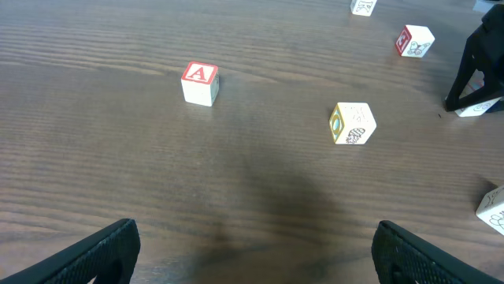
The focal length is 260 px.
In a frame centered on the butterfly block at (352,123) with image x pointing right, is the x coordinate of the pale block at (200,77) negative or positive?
Negative
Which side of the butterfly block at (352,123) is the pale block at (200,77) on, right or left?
Left
